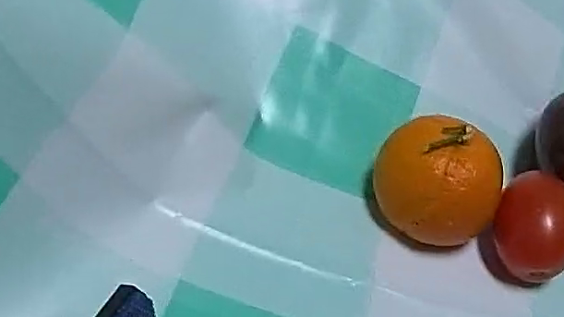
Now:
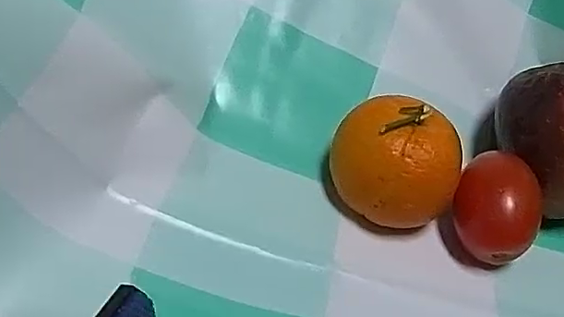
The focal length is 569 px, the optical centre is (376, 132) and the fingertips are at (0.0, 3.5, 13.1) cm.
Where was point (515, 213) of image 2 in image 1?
[553, 231]
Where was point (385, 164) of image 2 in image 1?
[427, 182]
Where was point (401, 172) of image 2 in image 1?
[443, 190]
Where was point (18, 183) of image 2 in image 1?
[65, 195]
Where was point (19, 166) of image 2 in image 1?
[66, 179]
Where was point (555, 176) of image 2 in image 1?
out of view
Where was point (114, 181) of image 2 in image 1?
[161, 195]
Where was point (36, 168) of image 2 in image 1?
[83, 181]
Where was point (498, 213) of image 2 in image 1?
[536, 231]
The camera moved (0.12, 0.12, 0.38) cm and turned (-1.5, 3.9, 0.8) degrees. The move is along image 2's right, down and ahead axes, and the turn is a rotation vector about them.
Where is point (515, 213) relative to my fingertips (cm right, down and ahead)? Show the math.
Match in image 1: (553, 231)
Lens distortion: small
Corrected for the turn = (553, 231) rotated by (1.5, -3.9, -0.8) degrees = (512, 212)
Parallax in x = 512 - 515 = -3 px, too small to triangulate
Depth by eye ≈ 18.3 cm
Right of the camera = (x - centre x) × depth / focal length = (515 - 376) × 18.3 / 569 = 4.5 cm
Down from the camera = (y - centre y) × depth / focal length = (213 - 132) × 18.3 / 569 = 2.6 cm
Offset = (right, down, depth) - fingertips = (4.5, 2.6, 18.3) - (0.0, 3.5, 13.1) = (4.5, -0.9, 5.2) cm
Is that point where the fingertips would close? no
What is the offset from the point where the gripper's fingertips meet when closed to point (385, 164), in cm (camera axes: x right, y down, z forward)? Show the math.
Match in image 1: (427, 182)
Lens distortion: small
Corrected for the turn = (427, 182) rotated by (1.5, -3.9, -0.8) degrees = (389, 166)
Parallax in x = 389 - 385 = 4 px, too small to triangulate
Depth by eye ≈ 17.7 cm
Right of the camera = (x - centre x) × depth / focal length = (385 - 376) × 17.7 / 569 = 0.3 cm
Down from the camera = (y - centre y) × depth / focal length = (164 - 132) × 17.7 / 569 = 1.0 cm
Offset = (right, down, depth) - fingertips = (0.3, 1.0, 17.7) - (0.0, 3.5, 13.1) = (0.3, -2.5, 4.6) cm
Is that point where the fingertips would close? no
